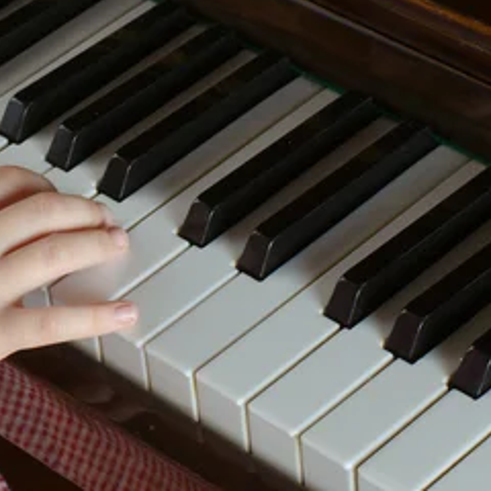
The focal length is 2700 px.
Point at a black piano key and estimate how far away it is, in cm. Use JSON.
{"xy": [275, 168], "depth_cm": 97.7}
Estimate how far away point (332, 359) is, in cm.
91.7
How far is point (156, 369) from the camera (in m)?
0.93
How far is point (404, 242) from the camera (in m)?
0.94
